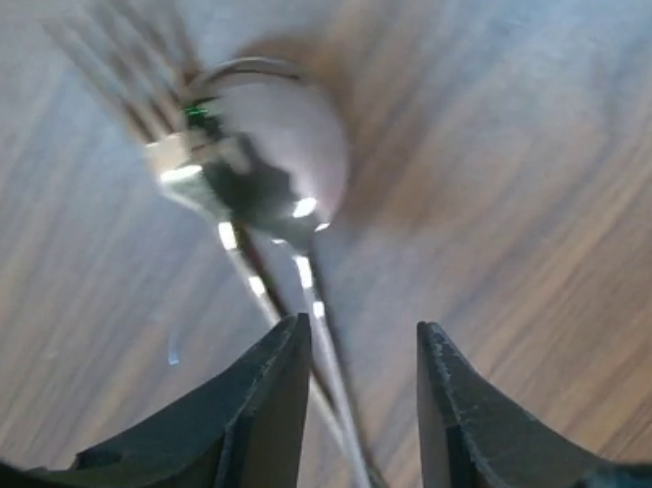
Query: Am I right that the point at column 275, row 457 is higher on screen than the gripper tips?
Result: no
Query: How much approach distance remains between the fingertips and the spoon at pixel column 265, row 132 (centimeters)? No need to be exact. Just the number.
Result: 3
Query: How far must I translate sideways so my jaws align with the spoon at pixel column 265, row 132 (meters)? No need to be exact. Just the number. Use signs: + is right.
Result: -0.02
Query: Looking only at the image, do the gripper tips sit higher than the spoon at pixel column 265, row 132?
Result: no
